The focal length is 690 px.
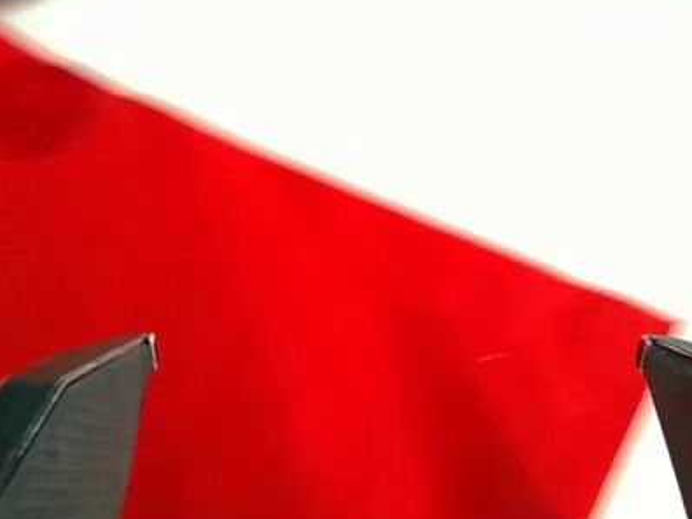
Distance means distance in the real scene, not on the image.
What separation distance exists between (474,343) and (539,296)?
0.020 m

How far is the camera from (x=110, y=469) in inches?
3.32

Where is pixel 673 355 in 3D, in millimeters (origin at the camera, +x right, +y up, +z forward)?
(45, -13, 91)

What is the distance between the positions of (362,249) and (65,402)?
0.342 ft

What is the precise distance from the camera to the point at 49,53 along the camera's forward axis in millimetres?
235

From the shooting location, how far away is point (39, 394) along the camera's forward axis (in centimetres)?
7.1

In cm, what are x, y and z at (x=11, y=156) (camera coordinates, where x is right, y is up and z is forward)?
(-9.7, 3.0, 20.0)

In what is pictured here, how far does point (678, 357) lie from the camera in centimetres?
9.0

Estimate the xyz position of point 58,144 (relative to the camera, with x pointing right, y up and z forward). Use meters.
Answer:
(-0.084, 0.033, 0.202)

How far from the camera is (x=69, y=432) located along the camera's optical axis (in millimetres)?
73

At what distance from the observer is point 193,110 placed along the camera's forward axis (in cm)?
21.1

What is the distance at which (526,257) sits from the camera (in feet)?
0.533

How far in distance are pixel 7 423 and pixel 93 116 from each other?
159mm

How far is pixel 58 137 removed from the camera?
0.203 m

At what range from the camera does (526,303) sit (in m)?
0.153
